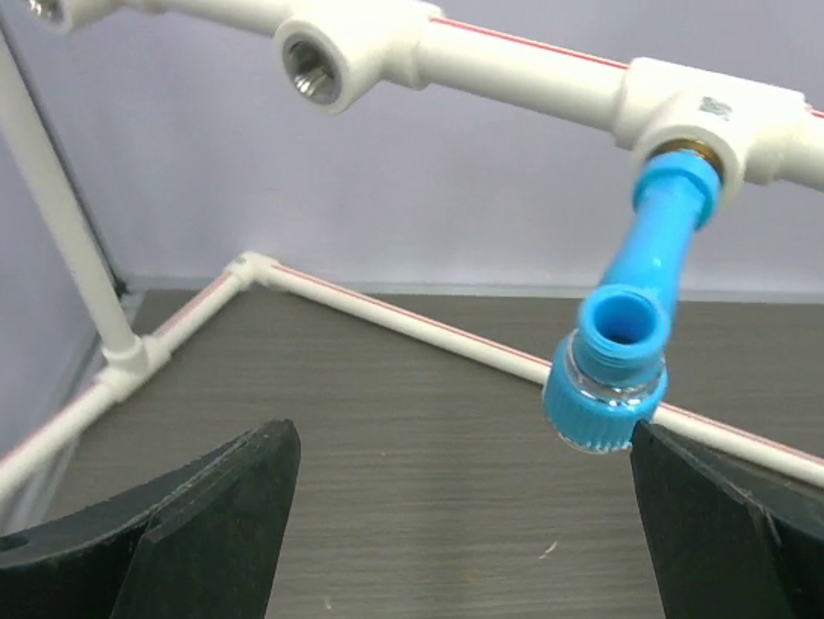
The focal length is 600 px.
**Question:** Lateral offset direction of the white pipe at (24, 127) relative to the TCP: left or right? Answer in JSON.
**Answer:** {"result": "left"}

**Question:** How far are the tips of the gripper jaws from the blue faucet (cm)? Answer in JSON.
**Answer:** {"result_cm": 3.9}

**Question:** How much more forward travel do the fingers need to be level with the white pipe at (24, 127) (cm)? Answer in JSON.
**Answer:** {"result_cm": 29.9}

